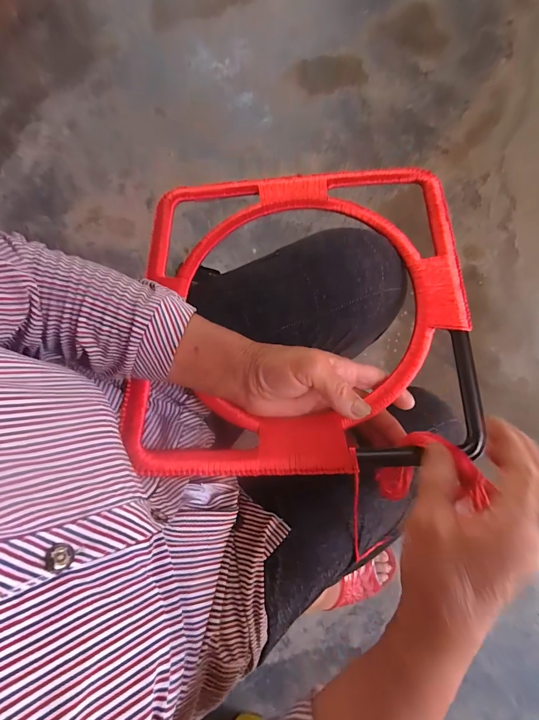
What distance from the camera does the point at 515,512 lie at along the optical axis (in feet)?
0.64

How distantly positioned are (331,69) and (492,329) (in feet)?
3.03

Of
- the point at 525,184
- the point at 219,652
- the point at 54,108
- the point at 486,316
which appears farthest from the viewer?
the point at 54,108

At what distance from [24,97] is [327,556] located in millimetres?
1473

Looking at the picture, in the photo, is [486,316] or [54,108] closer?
[486,316]

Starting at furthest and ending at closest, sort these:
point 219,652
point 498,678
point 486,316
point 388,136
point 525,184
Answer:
point 388,136 → point 525,184 → point 486,316 → point 498,678 → point 219,652

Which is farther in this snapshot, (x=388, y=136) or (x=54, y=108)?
(x=54, y=108)

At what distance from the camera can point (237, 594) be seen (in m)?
0.30

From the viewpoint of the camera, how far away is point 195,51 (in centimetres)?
98.7

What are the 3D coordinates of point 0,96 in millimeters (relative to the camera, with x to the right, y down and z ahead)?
(-809, -800, 1088)

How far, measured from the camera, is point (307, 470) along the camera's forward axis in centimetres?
29.2

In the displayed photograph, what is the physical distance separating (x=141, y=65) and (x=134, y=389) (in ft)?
4.00

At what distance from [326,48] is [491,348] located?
107.0cm

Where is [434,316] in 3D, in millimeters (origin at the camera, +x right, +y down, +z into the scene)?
(162, -41, 314)

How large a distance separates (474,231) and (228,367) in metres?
0.86

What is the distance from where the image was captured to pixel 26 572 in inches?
7.64

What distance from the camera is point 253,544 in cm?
31.1

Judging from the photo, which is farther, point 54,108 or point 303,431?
point 54,108

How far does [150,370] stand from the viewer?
0.31m

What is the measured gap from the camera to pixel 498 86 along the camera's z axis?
931mm

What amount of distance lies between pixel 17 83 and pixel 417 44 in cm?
127.5

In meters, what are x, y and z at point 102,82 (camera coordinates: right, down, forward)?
(-0.527, -0.885, 1.120)

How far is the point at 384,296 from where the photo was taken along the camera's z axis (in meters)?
0.33
